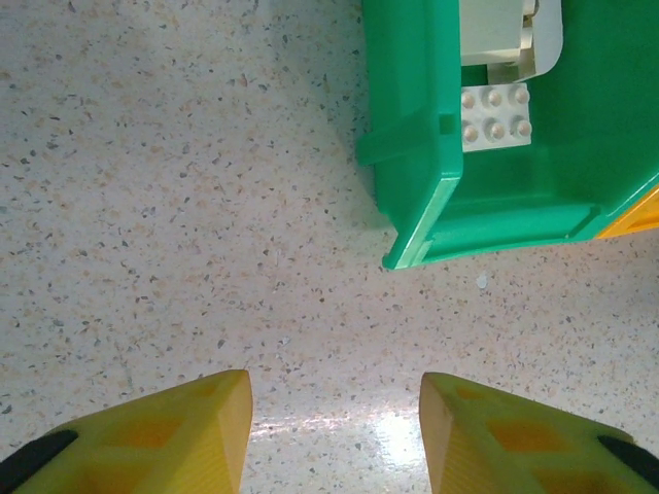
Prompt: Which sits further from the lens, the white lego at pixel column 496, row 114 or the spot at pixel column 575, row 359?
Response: The spot at pixel column 575, row 359.

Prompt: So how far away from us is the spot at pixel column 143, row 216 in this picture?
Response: 0.180 m.

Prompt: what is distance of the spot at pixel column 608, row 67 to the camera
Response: 0.184 m.

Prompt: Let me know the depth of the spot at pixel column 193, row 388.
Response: 0.079 m.

